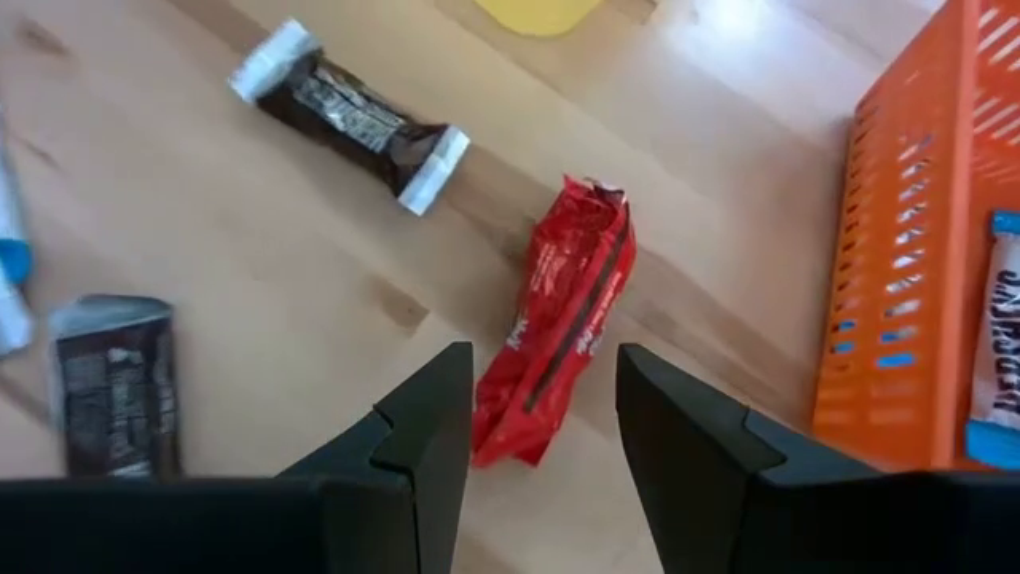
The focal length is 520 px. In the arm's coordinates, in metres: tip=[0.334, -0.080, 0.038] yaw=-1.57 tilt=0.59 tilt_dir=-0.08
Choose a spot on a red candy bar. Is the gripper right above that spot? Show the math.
Red candy bar: at (557, 338)
Where the gripper would land: (541, 379)
Gap right in the picture ≈ 0.004 m
Gap up in the picture ≈ 0.011 m
Picture right, in the arm's axes = (cos(yaw), sin(yaw)) = (cos(-1.57), sin(-1.57)) = (0.001, -1.000)
Picture up, in the arm's axes = (-sin(yaw), cos(yaw)) = (1.000, 0.001)
Move = gap right × picture right + gap up × picture up = 0.004 × (0.001, -1.000) + 0.011 × (1.000, 0.001) = (0.011, -0.004) m
New position = tip + move = (0.334, -0.080) + (0.011, -0.004) = (0.345, -0.084) m
Distance to move = √(0.011² + (-0.004)²) = 0.012 m
Lined up (within 0.02 m)? 0.012 < 0.02, so yes
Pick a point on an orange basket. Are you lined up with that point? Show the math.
Orange basket: at (925, 257)
Where the gripper would land: (541, 379)
Gap right in the picture ≈ 0.094 m
Gap up in the picture ≈ 0.030 m
Picture right, in the arm's axes = (cos(yaw), sin(yaw)) = (cos(-1.57), sin(-1.57)) = (0.001, -1.000)
Picture up, in the arm's axes = (-sin(yaw), cos(yaw)) = (1.000, 0.001)
Move = gap right × picture right + gap up × picture up = 0.094 × (0.001, -1.000) + 0.030 × (1.000, 0.001) = (0.030, -0.094) m
New position = tip + move = (0.334, -0.080) + (0.030, -0.094) = (0.364, -0.174) m
Distance to move = √(0.030² + (-0.094)²) = 0.099 m
Lined up (within 0.02 m)? 0.099 ≥ 0.02, so no
